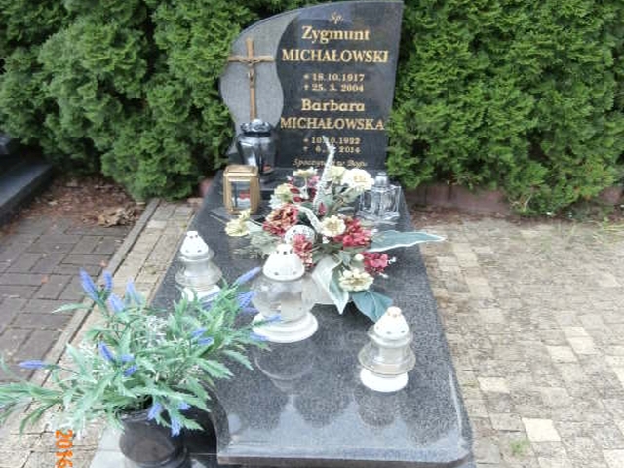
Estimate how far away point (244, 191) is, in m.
1.99
